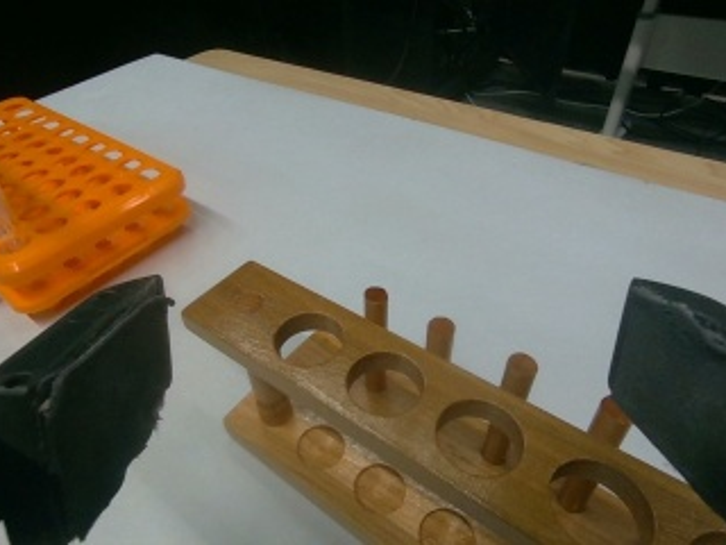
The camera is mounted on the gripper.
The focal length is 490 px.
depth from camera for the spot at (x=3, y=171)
329 mm.
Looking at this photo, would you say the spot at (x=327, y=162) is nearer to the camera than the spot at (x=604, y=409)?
No.
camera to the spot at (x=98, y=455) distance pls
65 mm.
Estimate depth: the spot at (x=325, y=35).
1612 mm.
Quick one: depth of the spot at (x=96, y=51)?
1194 mm.
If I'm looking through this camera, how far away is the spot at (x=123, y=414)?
71 mm.
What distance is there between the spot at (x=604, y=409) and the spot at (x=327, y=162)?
313 mm.
